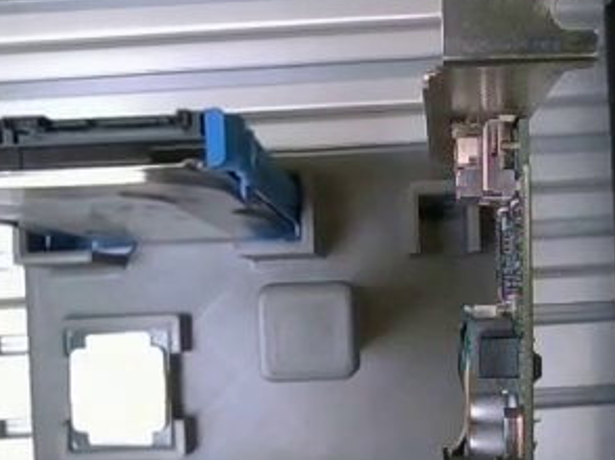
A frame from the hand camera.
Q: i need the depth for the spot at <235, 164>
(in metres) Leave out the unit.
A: 0.238
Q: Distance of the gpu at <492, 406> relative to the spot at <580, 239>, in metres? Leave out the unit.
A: 0.232
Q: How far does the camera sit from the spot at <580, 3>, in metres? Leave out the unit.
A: 0.375
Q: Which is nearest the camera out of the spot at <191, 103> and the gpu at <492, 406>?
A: gpu at <492, 406>
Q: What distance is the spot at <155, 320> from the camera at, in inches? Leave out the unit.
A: 15.1
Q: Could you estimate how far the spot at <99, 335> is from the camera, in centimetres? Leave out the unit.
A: 38.3
